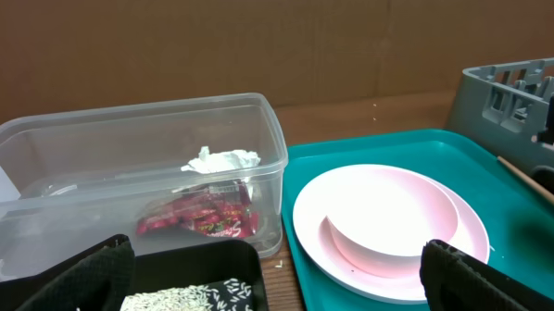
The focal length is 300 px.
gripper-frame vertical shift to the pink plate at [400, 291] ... down 145 millimetres
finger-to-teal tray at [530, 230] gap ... 348 millimetres
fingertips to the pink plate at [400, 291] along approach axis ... 98 millimetres
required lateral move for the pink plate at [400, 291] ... right
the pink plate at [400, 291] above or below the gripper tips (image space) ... below
